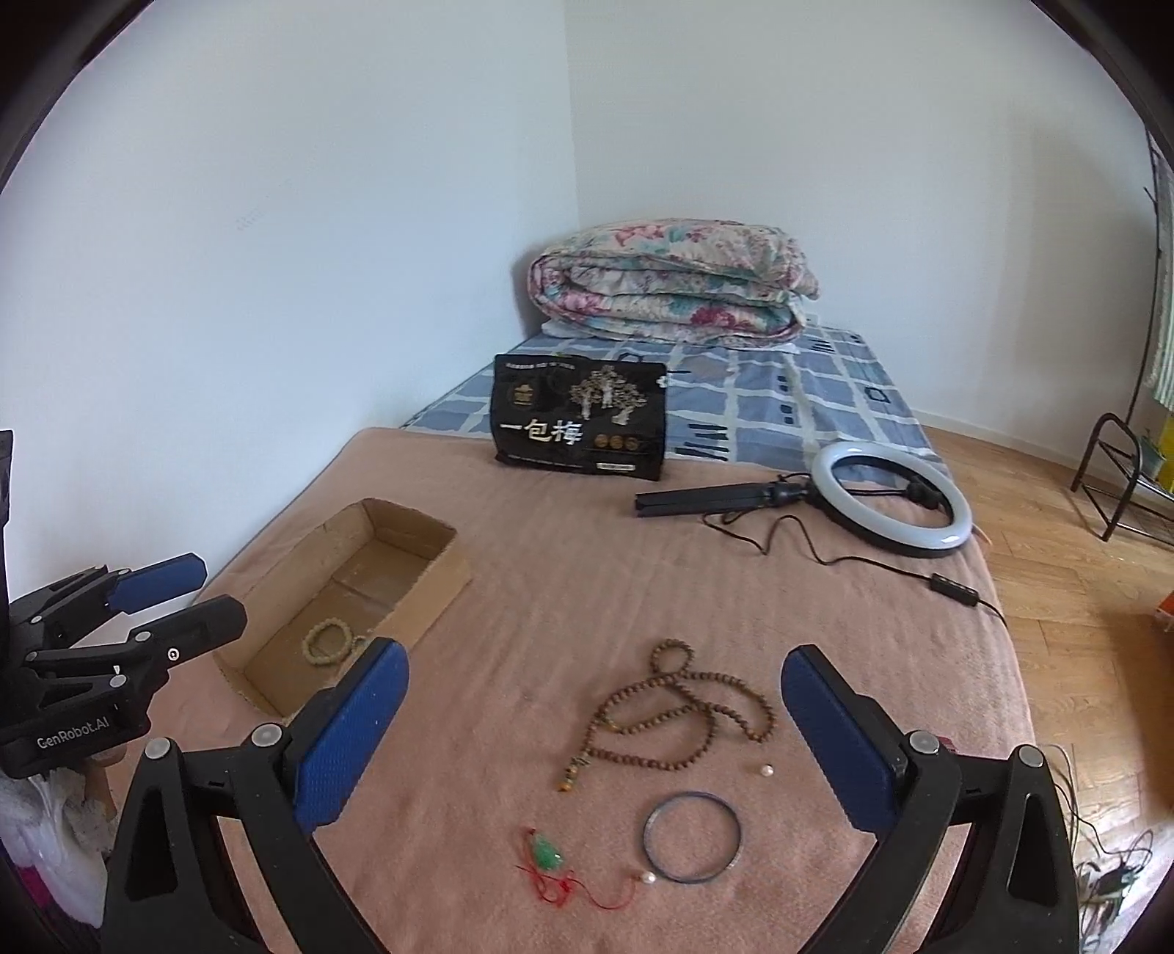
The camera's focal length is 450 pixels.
Measured side to side, is the black snack bag larger than 8 cm?
1: No
2: Yes
2
Please identify which of the black snack bag and the cardboard box is nearest the camera.
1: the cardboard box
2: the black snack bag
1
